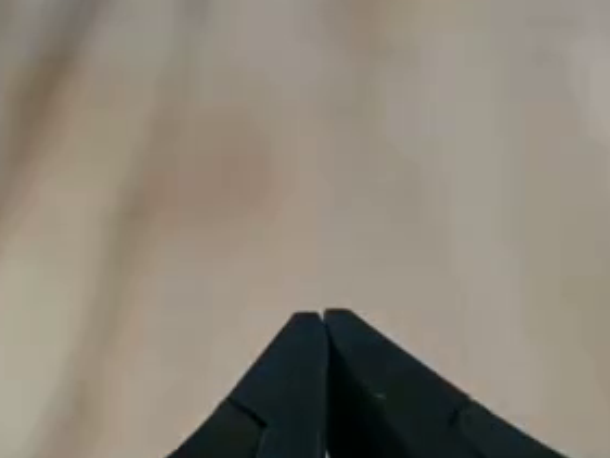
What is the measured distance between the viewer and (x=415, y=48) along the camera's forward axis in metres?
0.35

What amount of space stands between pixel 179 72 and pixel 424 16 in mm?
138

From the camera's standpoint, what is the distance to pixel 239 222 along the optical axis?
26.6cm

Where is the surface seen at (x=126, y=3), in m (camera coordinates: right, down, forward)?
(-0.092, -0.116, 0.352)

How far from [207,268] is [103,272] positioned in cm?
3.7

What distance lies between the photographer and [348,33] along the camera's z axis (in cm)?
35.6

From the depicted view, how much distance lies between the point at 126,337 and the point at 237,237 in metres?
0.06

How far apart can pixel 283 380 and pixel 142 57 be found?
10.77 inches

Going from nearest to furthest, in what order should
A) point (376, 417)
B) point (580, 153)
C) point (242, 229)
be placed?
point (376, 417)
point (242, 229)
point (580, 153)

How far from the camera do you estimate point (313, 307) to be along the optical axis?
0.25 meters

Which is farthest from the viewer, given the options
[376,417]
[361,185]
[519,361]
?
[361,185]

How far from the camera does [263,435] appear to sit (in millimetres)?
67

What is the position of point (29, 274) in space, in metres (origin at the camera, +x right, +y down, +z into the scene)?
(-0.097, 0.016, 0.239)

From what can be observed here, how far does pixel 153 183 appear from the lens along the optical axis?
0.899ft

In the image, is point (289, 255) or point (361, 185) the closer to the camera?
point (289, 255)

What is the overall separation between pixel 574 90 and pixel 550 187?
7.3cm

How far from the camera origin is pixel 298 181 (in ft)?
0.93

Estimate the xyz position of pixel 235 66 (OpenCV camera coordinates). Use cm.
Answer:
(-3.3, -7.6, 32.7)

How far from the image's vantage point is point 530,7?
39.0 cm

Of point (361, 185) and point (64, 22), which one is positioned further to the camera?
point (64, 22)

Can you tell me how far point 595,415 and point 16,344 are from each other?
0.616ft

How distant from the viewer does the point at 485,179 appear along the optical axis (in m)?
0.30

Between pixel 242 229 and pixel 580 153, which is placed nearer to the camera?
pixel 242 229
